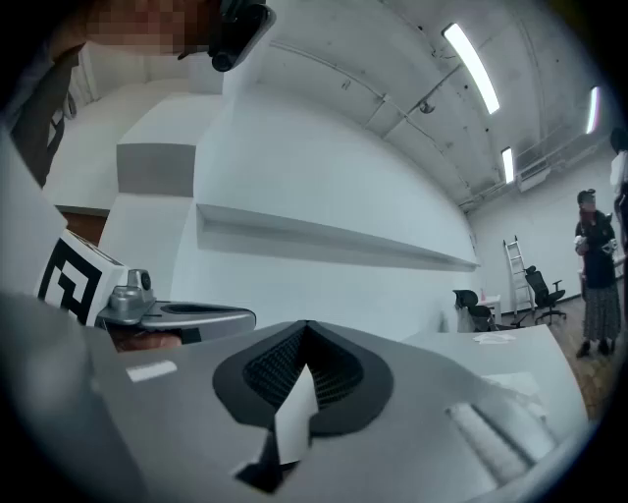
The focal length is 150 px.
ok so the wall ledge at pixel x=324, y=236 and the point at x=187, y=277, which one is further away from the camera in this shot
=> the wall ledge at pixel x=324, y=236
